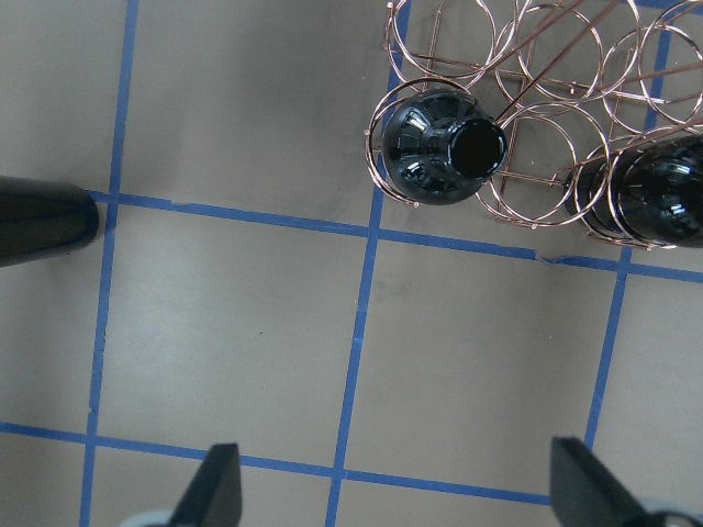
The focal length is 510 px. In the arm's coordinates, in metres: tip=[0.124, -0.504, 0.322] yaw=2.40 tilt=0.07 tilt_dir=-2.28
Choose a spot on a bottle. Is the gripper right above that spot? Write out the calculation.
Bottle: at (445, 147)
Going straight down, the gripper lands at: (368, 308)
Offset right in the image: about 0.031 m
Offset up in the image: about 0.106 m
Image right, in the arm's axes = (cos(yaw), sin(yaw)) = (cos(2.40), sin(2.40)) = (-0.737, 0.675)
Image up, in the arm's axes = (-sin(yaw), cos(yaw)) = (-0.675, -0.737)
Move = offset right * image right + offset up * image up = 0.031 * (-0.737, 0.675) + 0.106 * (-0.675, -0.737) = (-0.094, -0.057) m
Target = tip + move = (0.124, -0.504) + (-0.094, -0.057) = (0.030, -0.561) m
Length of the move = sqrt((-0.094)^2 + (-0.057)^2) = 0.110 m
Lined up (within 0.02 m)? 0.110 >= 0.02, so no
